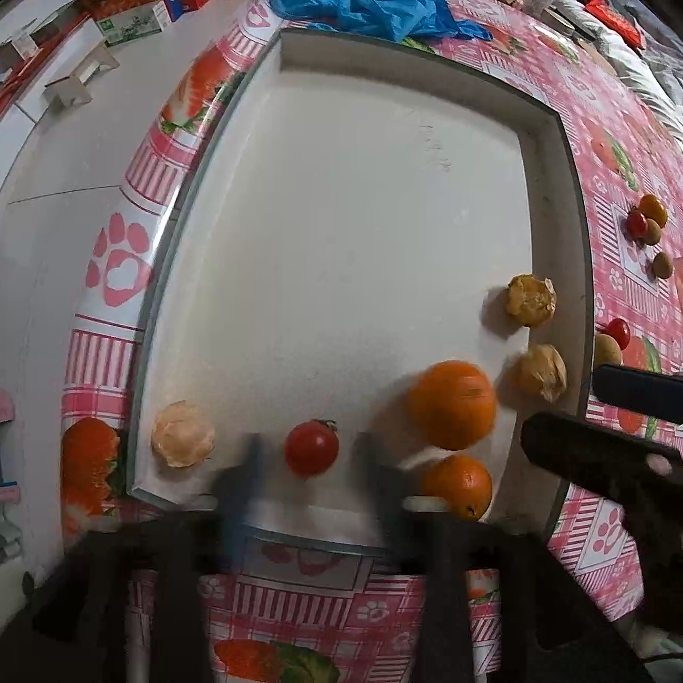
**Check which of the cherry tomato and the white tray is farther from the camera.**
The white tray

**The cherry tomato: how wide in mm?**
23 mm

